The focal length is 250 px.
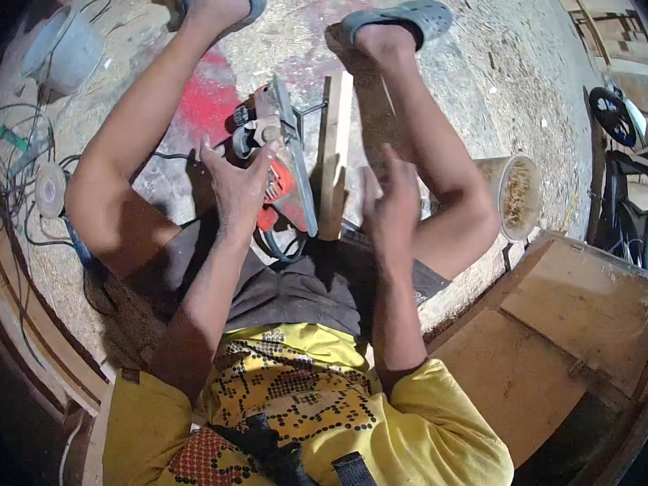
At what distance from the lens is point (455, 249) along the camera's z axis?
37.8 centimetres

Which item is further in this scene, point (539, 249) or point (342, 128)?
point (539, 249)

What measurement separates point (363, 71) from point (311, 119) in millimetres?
171

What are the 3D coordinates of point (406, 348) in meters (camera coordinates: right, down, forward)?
(0.126, 0.163, 0.344)

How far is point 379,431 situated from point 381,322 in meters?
0.197

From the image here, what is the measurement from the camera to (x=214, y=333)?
0.945 ft

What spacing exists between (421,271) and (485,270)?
46.8 centimetres

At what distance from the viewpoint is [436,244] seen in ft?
1.245

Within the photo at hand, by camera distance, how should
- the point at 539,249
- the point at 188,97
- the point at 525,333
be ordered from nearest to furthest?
1. the point at 188,97
2. the point at 525,333
3. the point at 539,249

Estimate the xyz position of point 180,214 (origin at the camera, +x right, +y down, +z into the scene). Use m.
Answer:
(-0.292, -0.056, 0.442)

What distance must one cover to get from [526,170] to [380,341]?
0.538m

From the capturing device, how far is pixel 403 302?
1.148ft

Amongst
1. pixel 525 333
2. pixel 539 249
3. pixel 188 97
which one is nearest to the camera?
pixel 188 97

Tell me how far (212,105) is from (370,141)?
34.4 centimetres

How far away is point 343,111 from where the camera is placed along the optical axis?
435 mm

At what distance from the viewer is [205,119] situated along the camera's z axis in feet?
1.329

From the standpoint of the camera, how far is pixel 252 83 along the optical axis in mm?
401

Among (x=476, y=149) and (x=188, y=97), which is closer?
(x=188, y=97)

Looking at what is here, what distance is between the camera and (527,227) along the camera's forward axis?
18.54 inches

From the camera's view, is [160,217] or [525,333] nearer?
[160,217]

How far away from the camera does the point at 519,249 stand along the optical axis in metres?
0.684

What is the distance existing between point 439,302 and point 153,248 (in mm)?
720

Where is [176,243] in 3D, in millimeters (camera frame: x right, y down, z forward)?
(-229, 2, 337)
